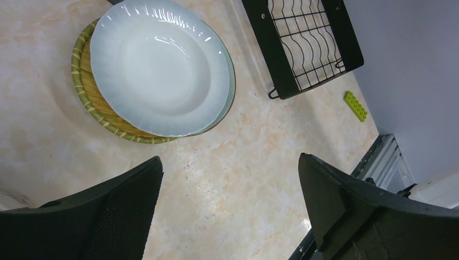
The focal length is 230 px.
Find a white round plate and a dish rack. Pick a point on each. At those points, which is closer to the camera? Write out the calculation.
White round plate: at (159, 66), depth ≈ 32.6 cm
Dish rack: at (303, 30), depth ≈ 54.4 cm
Compare the depths: 32.6 < 54.4
Answer: white round plate
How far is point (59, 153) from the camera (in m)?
0.277
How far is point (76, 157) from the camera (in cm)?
28.5
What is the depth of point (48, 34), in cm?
28.7
